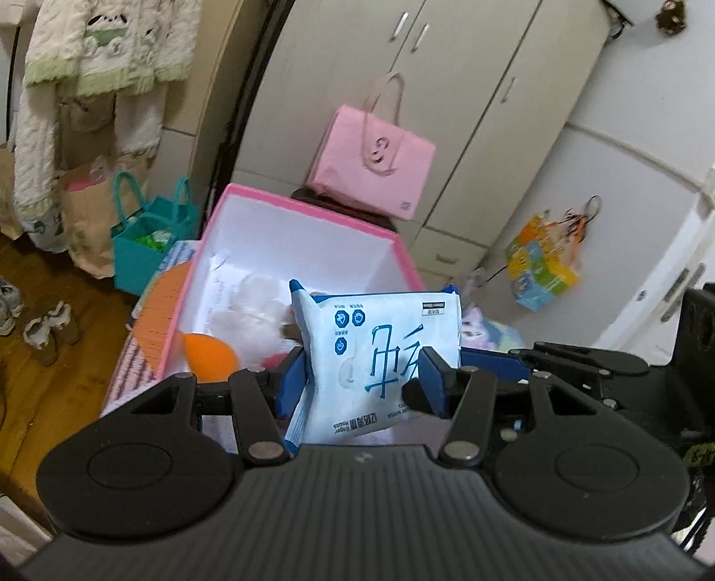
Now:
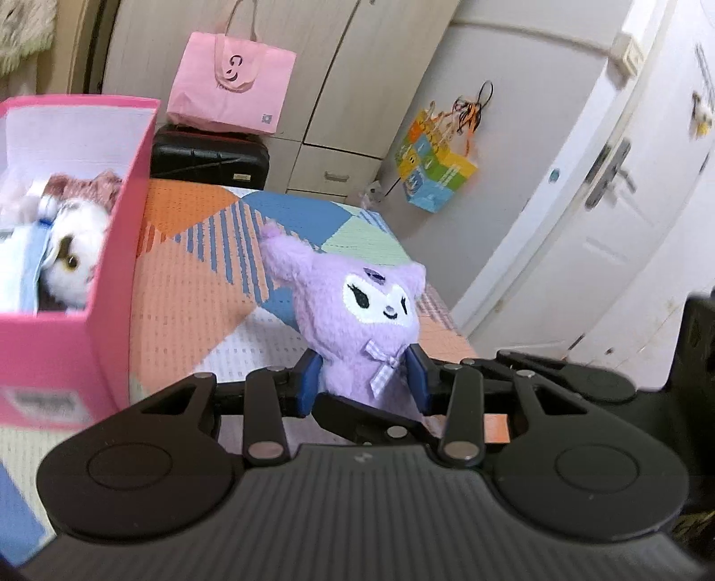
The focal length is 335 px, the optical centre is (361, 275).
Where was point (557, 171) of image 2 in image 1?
[644, 292]
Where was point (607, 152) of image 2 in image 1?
[685, 274]
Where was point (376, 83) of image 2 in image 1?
[495, 179]
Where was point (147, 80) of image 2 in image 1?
[288, 140]
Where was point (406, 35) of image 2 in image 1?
[526, 135]
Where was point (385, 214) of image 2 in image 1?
[483, 299]
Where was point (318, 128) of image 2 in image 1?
[438, 213]
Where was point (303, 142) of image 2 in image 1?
[423, 225]
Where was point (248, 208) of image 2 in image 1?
hidden
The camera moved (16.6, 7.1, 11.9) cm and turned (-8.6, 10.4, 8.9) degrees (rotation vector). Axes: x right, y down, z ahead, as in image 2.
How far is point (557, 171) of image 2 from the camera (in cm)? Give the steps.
In image 1: (644, 292)
Lens distortion: too large to triangulate
Depth ≈ 66.2 cm
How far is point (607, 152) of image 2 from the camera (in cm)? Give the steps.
In image 1: (685, 274)
Lens distortion: too large to triangulate
Depth ≈ 63.2 cm
